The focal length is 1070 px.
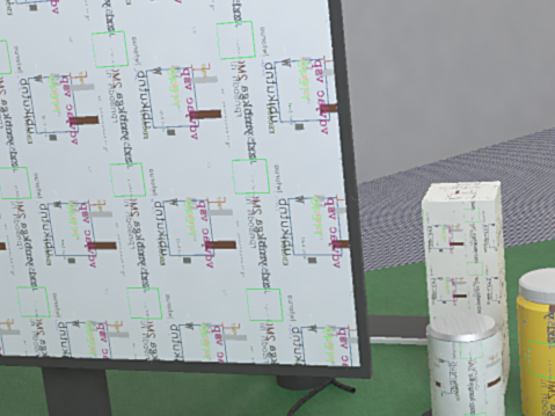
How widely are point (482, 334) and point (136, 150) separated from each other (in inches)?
13.60

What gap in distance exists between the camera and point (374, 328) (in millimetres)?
1297

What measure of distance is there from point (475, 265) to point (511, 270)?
1.394 feet

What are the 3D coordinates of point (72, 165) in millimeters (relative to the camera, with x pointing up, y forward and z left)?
(38, 944, 182)

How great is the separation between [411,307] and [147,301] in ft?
1.68

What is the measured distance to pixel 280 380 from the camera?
3.850ft

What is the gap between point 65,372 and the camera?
3.340 ft

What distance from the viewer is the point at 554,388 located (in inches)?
39.51

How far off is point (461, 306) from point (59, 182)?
42.5 centimetres

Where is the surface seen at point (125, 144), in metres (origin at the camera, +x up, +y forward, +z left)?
(0.055, 0.923, 0.132)

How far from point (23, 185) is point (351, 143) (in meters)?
0.31

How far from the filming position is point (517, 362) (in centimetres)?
118.0

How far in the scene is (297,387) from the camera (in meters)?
1.16

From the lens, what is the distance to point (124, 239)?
94.8cm

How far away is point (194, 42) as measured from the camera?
878 mm

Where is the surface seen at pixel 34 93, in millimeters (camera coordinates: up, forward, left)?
(101, 936, 214)

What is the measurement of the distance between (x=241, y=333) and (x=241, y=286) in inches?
1.70

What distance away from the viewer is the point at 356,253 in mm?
885
